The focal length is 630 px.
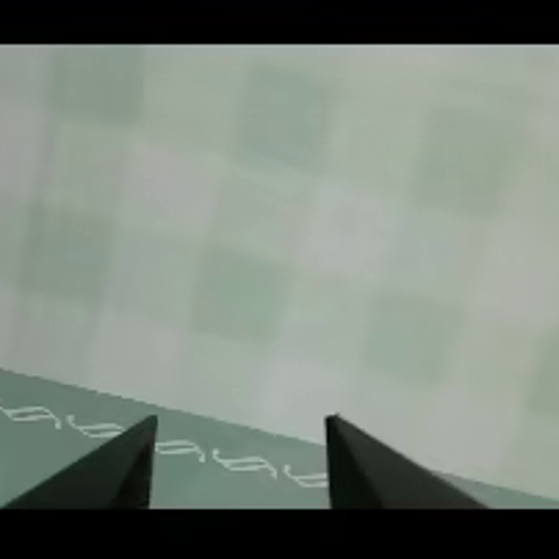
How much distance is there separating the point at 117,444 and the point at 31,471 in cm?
17.9

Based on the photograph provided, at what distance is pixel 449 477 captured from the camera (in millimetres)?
319

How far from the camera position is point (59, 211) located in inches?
11.26

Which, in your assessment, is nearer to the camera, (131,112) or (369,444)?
(369,444)

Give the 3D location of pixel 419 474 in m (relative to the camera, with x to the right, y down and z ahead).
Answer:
(0.033, 0.046, 0.149)

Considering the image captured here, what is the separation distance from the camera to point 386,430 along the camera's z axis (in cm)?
31.4

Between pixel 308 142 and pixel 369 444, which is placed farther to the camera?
pixel 308 142

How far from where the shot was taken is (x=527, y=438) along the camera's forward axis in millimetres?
317

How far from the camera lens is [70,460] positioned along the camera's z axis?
12.27 inches

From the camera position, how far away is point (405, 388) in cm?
31.0

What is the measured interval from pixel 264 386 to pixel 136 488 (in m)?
0.147

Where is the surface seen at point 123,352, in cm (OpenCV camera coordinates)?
(-7.6, 3.6, 30.2)

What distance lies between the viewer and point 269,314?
30.0 cm

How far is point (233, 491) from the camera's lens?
1.044 feet

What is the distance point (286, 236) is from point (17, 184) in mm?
124

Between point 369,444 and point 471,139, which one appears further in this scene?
point 471,139

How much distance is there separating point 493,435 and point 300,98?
7.33 inches

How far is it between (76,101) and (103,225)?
5.5 cm

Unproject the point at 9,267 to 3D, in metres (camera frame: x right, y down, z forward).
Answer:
(-0.126, -0.006, 0.291)

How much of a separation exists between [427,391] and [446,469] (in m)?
0.043

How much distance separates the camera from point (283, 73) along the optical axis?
27.8 cm
